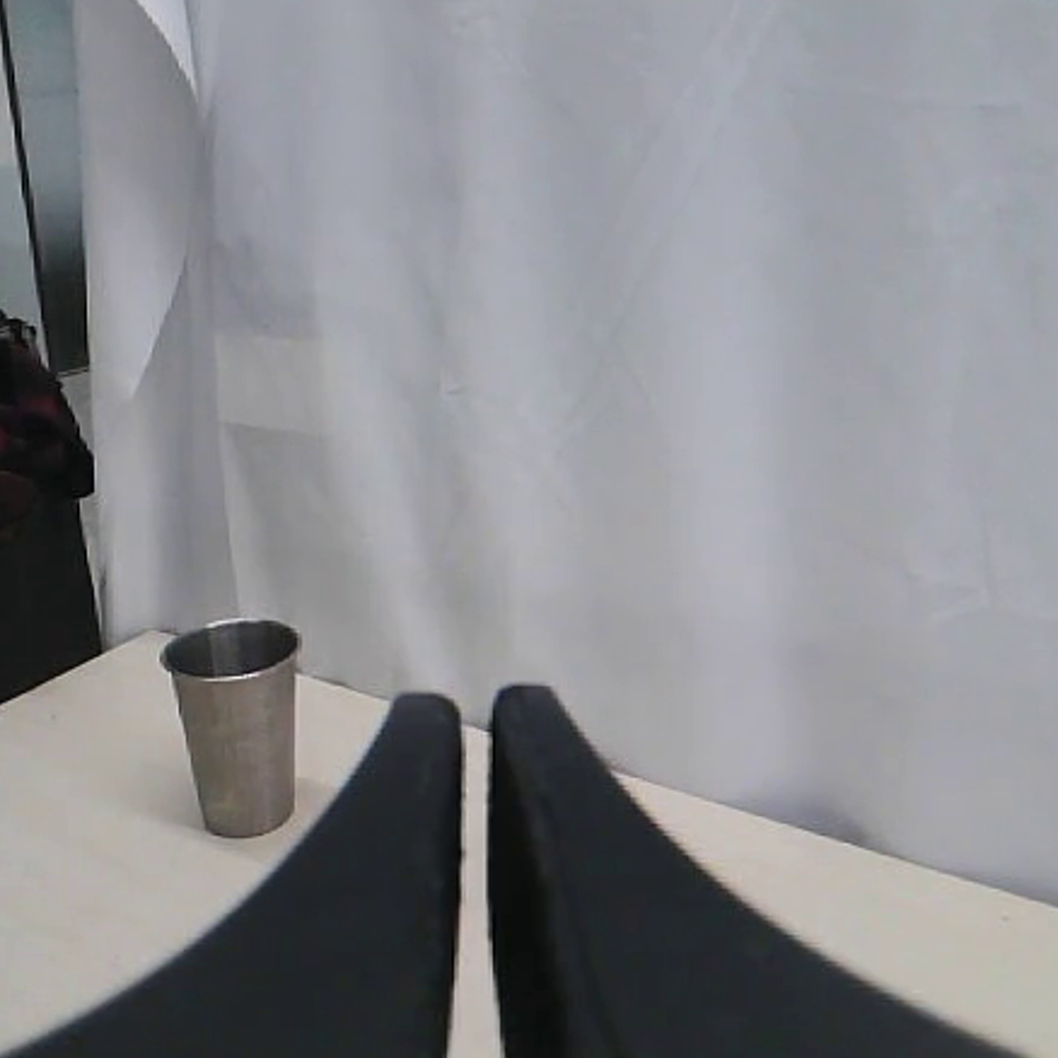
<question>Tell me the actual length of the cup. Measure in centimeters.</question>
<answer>around 14.8 centimetres</answer>
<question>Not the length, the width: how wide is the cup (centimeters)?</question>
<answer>around 7.1 centimetres</answer>
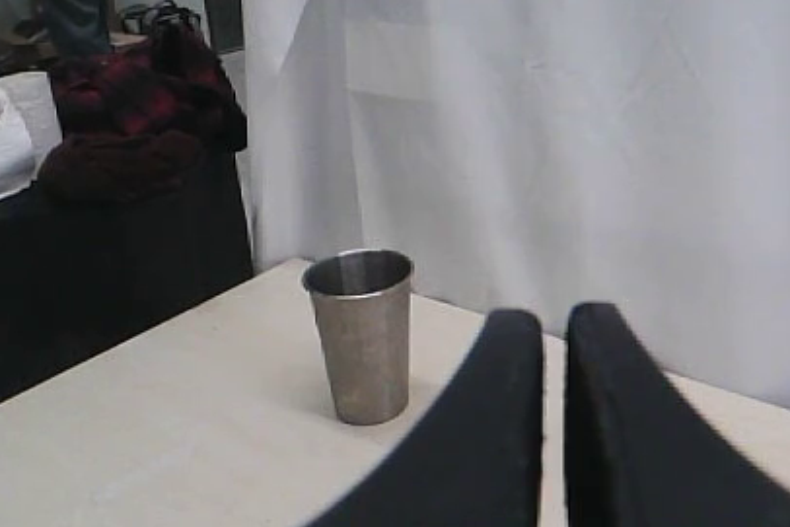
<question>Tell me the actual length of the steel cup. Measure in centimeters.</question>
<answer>around 15.0 centimetres</answer>
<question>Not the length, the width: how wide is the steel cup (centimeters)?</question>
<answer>around 7.3 centimetres</answer>
